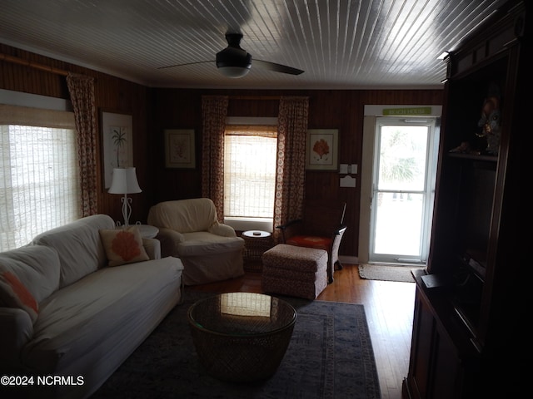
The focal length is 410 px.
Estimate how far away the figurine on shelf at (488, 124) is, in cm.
201.0
